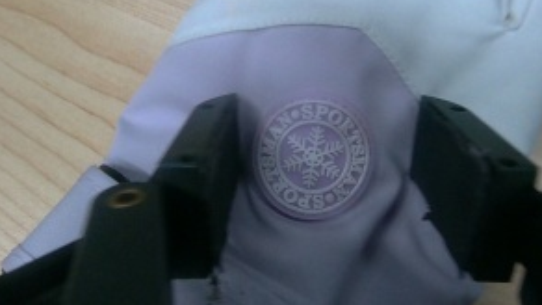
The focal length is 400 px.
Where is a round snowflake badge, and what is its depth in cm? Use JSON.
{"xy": [312, 159], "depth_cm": 9.7}
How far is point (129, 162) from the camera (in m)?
0.105
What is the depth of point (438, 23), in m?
0.114
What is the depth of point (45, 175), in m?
0.129
